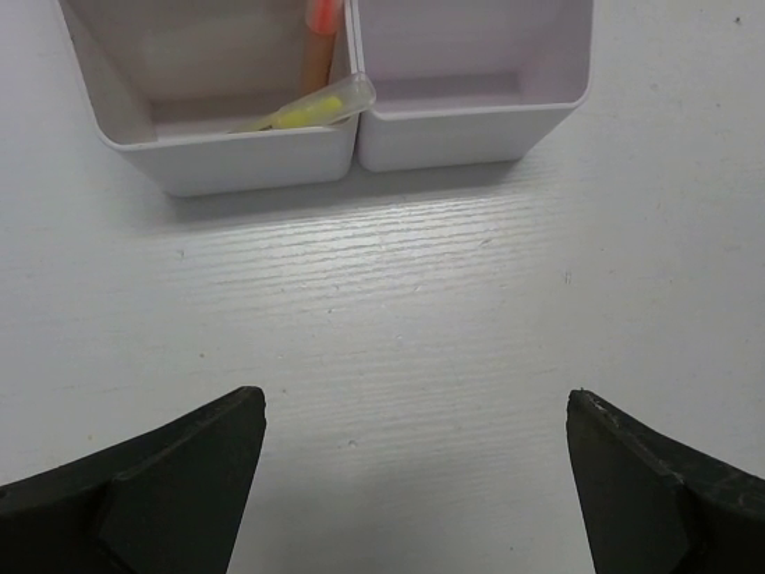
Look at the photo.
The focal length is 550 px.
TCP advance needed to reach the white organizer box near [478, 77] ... 8 inches.
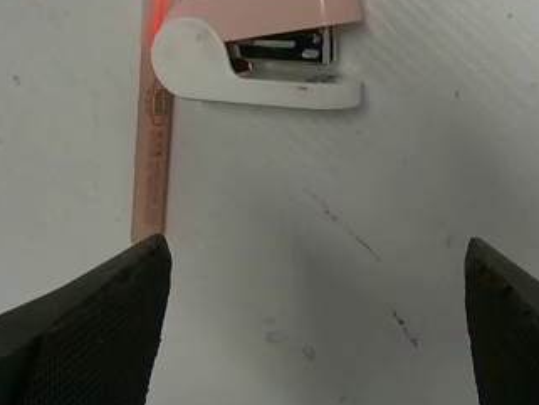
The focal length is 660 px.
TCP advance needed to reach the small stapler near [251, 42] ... 3 inches.
